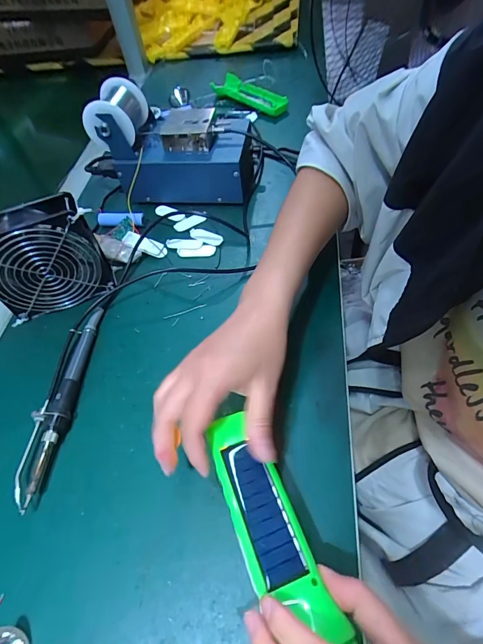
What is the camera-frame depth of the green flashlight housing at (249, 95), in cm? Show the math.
Opposite edges: (211, 83), (286, 111)
Actual size parallel to the image plane ≈ 14.9 cm
Apparent size = √((286 - 211)² + (111 - 83)²) = 80 px
Focal length ≈ 360 px
Distance = focal length × actual size / apparent size = 360 × 14.9 / 80 = 67.0 cm
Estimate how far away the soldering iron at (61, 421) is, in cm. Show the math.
Opposite edges: (100, 306), (17, 508)
Actual size parallel to the image plane ≈ 22.6 cm
Apparent size = √((100 - 17)² + (508 - 306)²) = 218 px
Distance = focal length × actual size / apparent size = 360 × 22.6 / 218 = 37.3 cm
